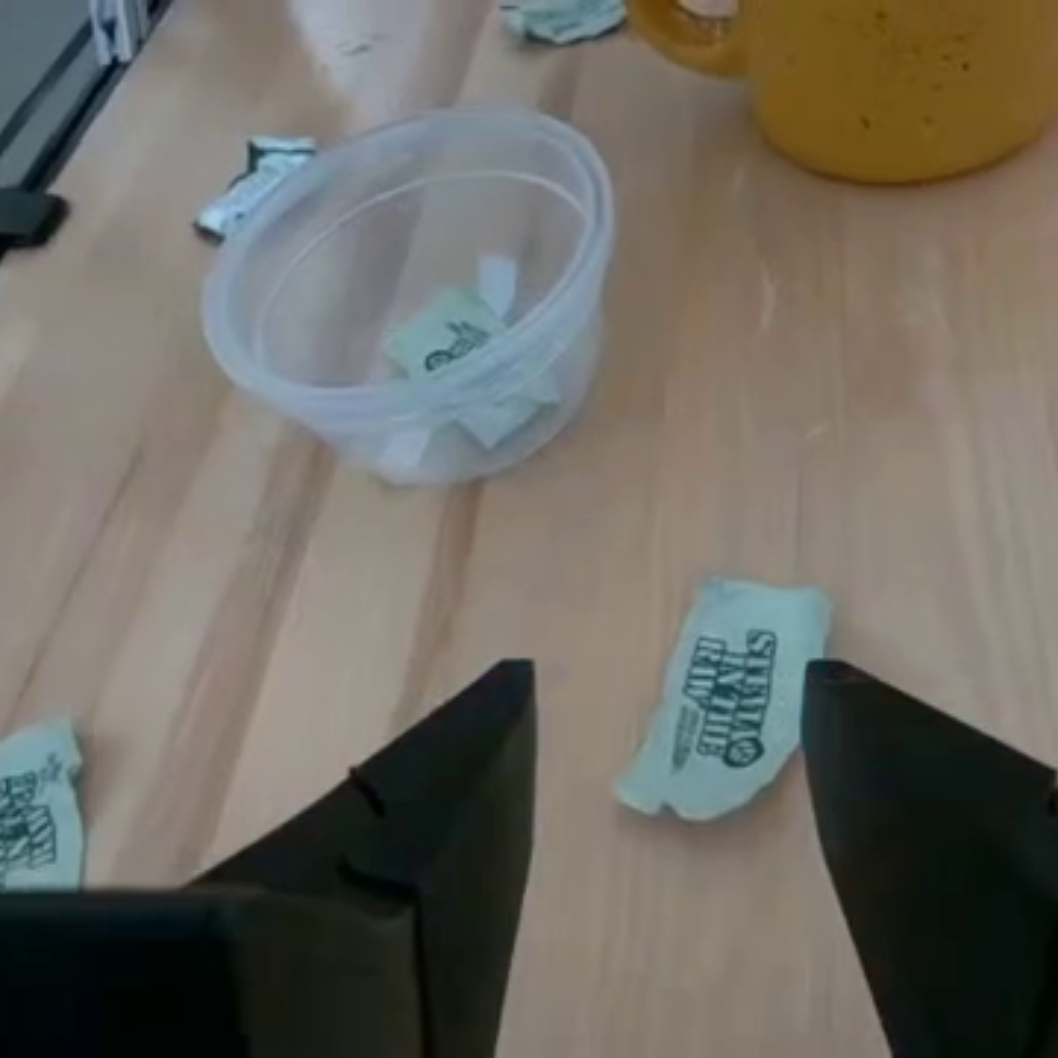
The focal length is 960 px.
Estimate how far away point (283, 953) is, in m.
0.04
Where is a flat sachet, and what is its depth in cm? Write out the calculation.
Pixel: (727, 695)
Opposite edges: (685, 818), (780, 586)
Size in pixels = √((780 - 685)² + (818 - 586)²) = 251 px
Actual size ≈ 5.6 cm
Distance from the camera = focal length · actual size / size in pixels = 960 · 5.6 / 251 = 21.4 cm
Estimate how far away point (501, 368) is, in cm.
21.3
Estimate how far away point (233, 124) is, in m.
0.39
